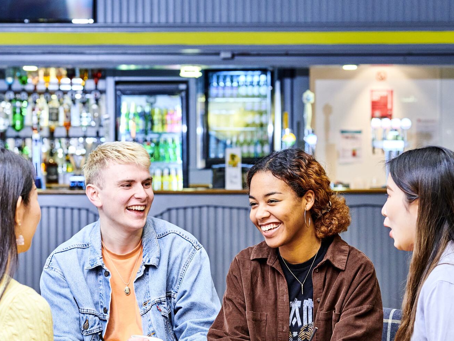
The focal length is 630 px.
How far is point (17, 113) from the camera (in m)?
7.180
